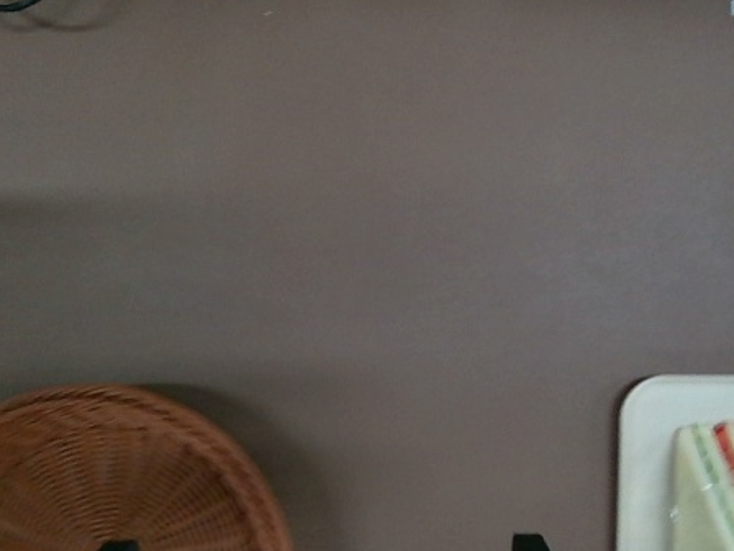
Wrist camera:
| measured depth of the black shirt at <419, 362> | Not found. |
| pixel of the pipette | Pipette not found. |
